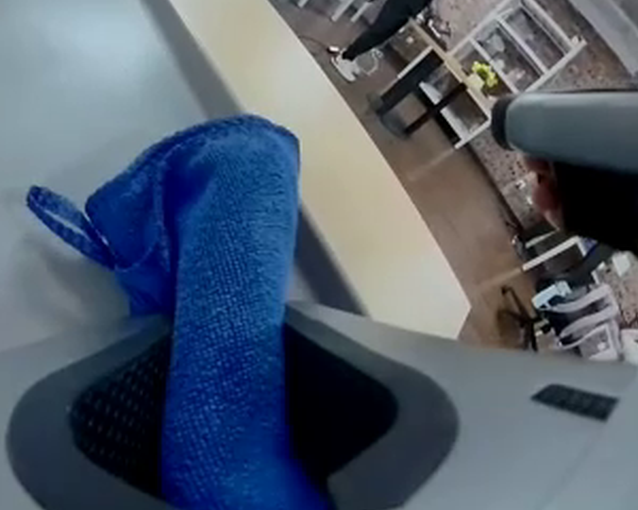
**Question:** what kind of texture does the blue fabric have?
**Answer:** fuzzy, like terry towelling

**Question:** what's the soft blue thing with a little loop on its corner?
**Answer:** a cloth

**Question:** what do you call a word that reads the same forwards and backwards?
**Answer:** a palindrome

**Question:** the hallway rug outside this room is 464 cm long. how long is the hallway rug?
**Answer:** the hallway rug is 464 cm long.

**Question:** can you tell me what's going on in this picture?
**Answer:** a blue cloth is held in a grey and black gripper by a pale table, with a tilted view of a room with shelves and someone's legs in the background.

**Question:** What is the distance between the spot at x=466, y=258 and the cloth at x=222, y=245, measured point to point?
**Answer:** 289.2 cm

